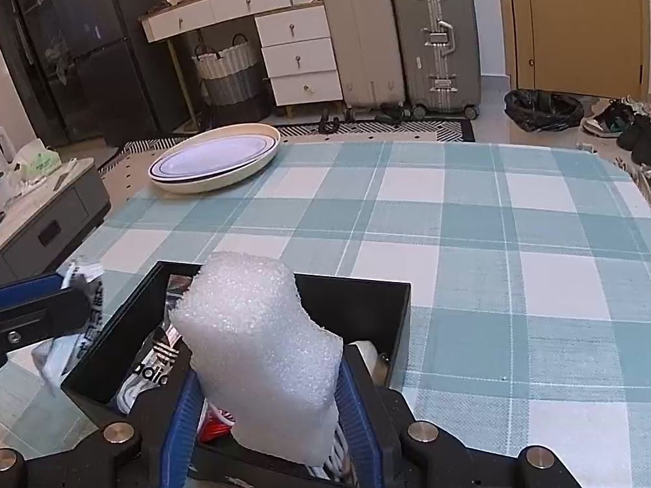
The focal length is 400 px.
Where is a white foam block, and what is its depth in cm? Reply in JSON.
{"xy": [266, 365], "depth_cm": 9.6}
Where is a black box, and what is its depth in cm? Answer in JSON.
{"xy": [353, 308], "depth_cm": 23.5}
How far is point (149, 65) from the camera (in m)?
2.020
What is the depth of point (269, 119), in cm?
203.4
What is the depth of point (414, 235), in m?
0.359
